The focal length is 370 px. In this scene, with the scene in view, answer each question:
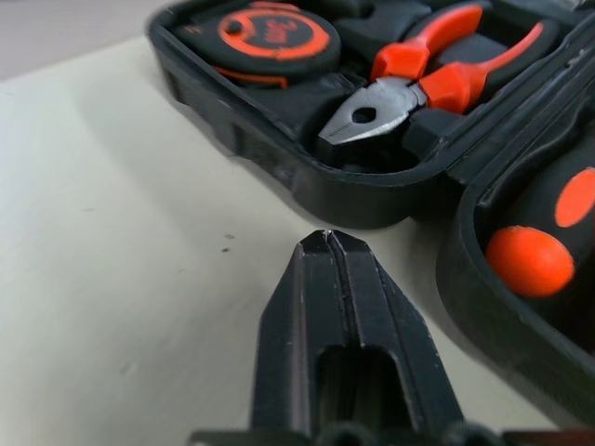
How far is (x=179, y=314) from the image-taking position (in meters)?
0.103

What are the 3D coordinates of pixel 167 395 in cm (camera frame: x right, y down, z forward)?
(-3.2, 4.3, 9.1)

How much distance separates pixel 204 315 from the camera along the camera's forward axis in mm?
102

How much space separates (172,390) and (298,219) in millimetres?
65

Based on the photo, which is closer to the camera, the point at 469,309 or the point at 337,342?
the point at 337,342

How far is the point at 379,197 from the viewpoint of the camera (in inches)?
4.21

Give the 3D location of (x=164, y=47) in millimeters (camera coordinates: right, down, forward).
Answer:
(-51, -68, 139)

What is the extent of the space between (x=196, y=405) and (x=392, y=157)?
97mm

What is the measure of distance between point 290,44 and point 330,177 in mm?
69

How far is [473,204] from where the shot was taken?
0.100 meters

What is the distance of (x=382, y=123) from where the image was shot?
12.0 cm

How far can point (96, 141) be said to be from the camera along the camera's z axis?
0.472 feet

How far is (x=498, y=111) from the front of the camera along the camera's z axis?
124mm

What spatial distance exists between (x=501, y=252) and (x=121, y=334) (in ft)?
0.353

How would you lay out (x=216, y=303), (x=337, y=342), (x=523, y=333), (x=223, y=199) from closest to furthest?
(x=337, y=342)
(x=523, y=333)
(x=216, y=303)
(x=223, y=199)

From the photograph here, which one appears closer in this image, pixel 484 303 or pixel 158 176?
pixel 484 303

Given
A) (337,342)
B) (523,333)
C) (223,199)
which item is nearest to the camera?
(337,342)

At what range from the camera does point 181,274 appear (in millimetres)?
110

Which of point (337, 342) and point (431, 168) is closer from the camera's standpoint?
point (337, 342)

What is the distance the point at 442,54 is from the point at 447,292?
0.105 m

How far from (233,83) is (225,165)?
31mm

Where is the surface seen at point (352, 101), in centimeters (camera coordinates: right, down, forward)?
(1.9, -4.3, 12.7)

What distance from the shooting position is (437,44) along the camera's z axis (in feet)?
0.500
